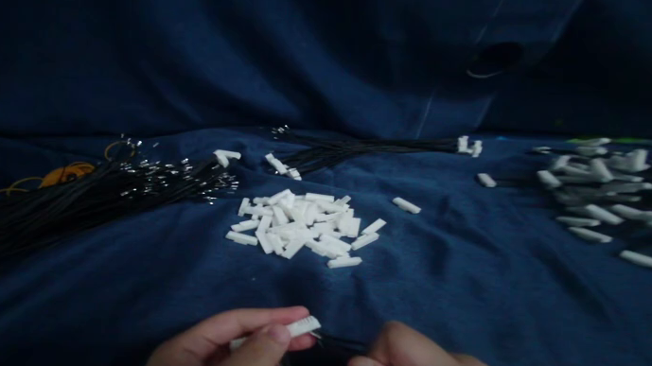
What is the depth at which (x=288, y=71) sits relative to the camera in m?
0.37

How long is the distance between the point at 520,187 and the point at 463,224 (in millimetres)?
137

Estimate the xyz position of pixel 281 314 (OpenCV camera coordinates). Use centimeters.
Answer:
(-2.4, 9.9, 15.8)

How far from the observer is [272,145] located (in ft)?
1.35

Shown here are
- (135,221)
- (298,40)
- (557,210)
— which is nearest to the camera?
(135,221)

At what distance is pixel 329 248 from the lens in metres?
0.27

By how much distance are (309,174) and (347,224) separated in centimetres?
10.9

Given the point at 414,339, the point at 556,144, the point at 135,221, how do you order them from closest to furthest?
the point at 414,339, the point at 135,221, the point at 556,144

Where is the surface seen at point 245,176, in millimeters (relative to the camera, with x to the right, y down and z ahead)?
(-95, -10, 346)

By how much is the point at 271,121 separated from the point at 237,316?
0.34 m

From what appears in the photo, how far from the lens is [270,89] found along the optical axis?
15.10 inches

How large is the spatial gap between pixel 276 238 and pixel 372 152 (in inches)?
8.89

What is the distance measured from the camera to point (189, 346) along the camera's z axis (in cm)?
13.2

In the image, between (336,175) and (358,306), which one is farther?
(336,175)

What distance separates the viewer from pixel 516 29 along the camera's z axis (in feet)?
1.26

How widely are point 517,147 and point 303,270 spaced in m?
0.41

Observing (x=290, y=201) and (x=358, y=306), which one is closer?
(x=358, y=306)

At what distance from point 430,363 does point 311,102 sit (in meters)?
0.37

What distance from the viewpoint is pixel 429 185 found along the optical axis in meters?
0.39

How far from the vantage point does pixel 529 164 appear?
0.48 meters

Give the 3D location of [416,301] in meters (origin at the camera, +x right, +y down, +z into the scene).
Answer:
(0.070, 0.125, 0.243)

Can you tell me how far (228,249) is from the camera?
257 millimetres

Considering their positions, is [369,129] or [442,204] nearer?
[442,204]
